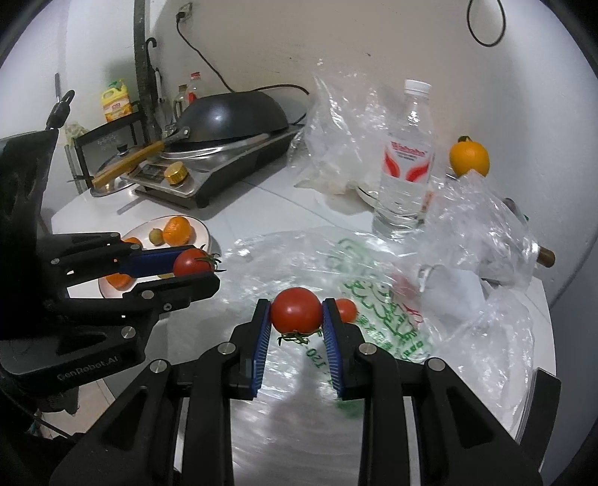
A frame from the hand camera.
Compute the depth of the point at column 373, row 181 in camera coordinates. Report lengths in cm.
34.6
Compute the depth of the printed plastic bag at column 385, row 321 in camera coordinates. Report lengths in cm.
21.2
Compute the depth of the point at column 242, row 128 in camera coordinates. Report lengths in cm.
44.2
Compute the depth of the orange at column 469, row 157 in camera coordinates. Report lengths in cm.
33.9
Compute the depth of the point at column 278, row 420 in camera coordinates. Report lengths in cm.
15.0
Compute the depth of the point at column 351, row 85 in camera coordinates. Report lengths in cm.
27.2
